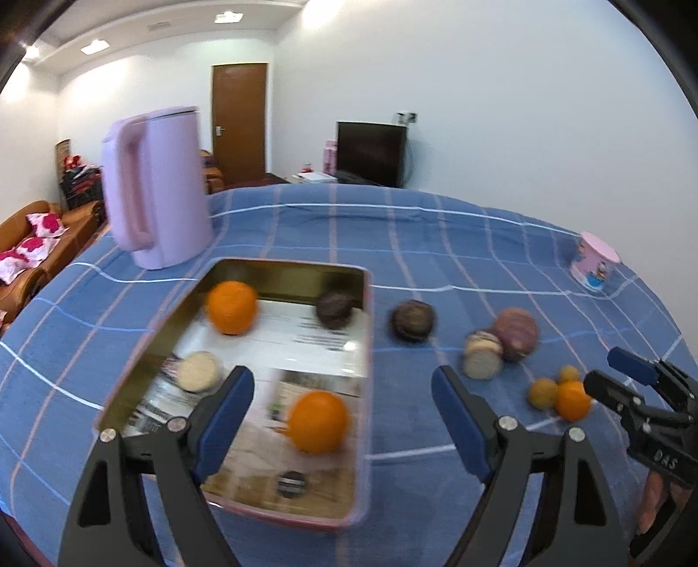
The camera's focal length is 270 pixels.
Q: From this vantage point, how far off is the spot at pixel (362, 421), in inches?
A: 4.8 inches.
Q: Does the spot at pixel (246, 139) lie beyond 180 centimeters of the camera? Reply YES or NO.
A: YES.
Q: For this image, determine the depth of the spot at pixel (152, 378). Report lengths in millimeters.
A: 152 millimeters.
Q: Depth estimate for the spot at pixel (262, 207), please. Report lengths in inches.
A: 15.8 inches.
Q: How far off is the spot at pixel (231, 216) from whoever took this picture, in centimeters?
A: 40.2 centimeters.
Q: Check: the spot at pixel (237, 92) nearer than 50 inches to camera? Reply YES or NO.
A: NO.
